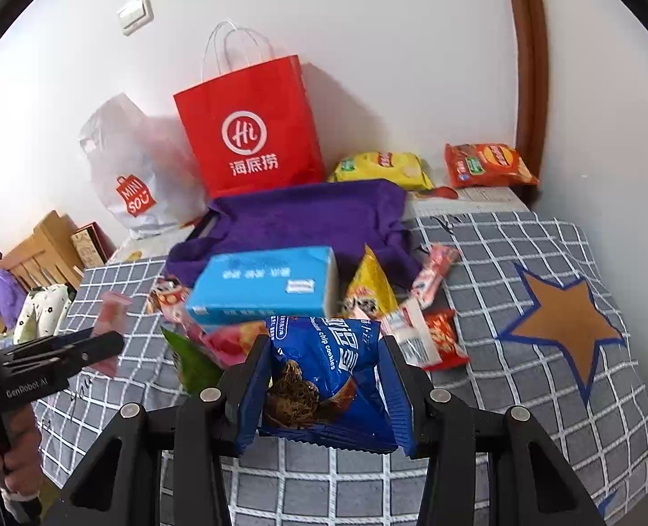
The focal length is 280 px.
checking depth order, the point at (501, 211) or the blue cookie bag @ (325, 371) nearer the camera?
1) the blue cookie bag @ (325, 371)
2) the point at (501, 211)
1

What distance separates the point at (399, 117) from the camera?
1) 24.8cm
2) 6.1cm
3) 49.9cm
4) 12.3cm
3

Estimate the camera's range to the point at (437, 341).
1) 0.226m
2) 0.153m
1

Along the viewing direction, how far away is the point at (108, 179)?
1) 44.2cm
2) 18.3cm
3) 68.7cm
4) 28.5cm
1

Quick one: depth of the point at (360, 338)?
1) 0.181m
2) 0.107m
2

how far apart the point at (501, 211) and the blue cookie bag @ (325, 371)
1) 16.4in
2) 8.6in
1

